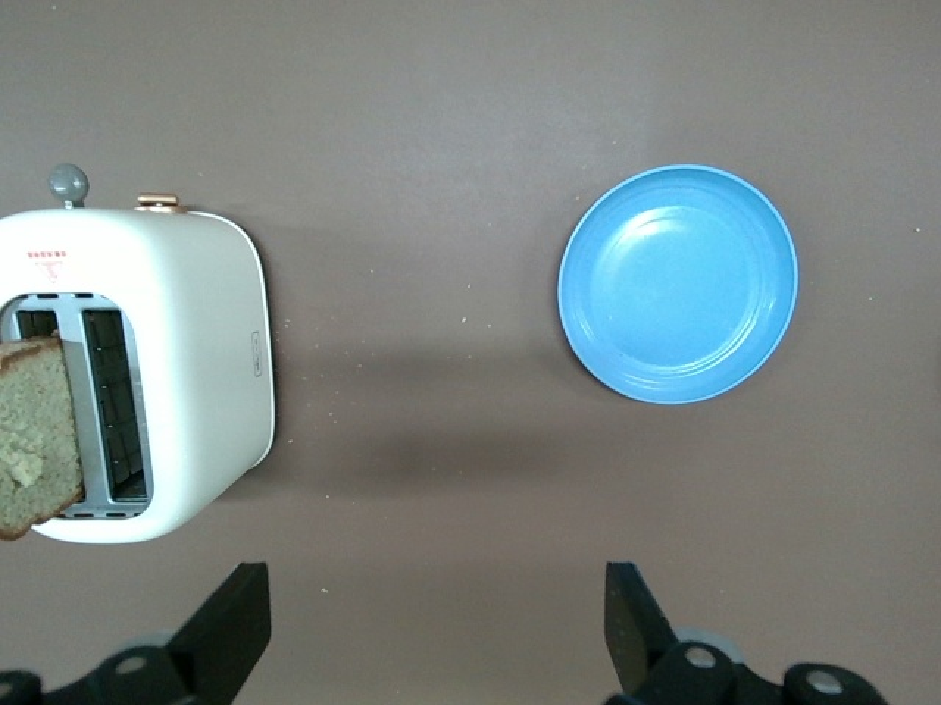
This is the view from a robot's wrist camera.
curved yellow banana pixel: can't see any curved yellow banana
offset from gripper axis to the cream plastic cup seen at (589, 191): not in view
slice position in the image: (40, 432)
